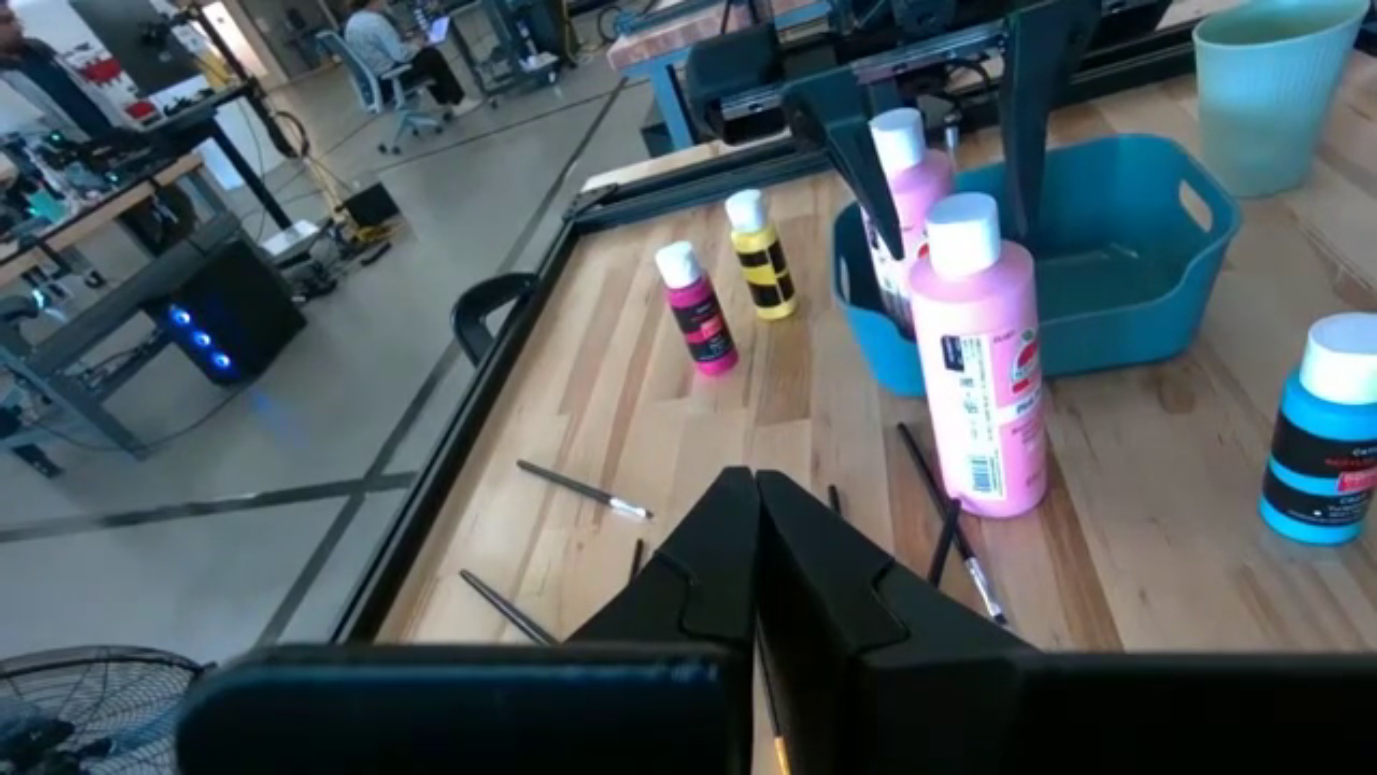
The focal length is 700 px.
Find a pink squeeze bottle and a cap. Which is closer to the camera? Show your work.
Pink squeeze bottle: pixel (919, 173), depth: about 34.9 cm
Cap: pixel (1341, 345), depth: about 24.0 cm
Compare the depths: 24.0 < 34.9
Closer to the camera: cap
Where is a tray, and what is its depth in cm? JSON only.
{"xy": [1141, 218], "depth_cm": 43.8}
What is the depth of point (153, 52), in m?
3.259
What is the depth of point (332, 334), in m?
3.233
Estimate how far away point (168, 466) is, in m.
2.731
